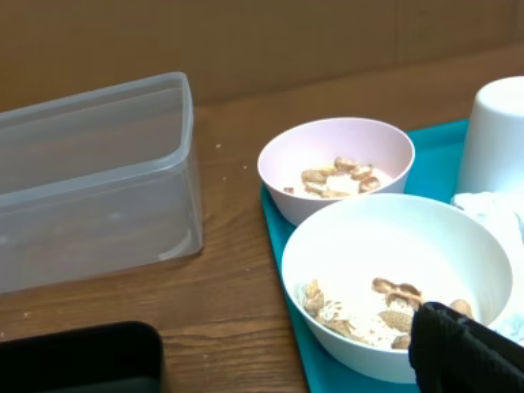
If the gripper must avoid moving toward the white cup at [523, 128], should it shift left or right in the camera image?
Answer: left
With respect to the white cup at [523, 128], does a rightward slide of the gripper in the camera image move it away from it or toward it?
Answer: toward it
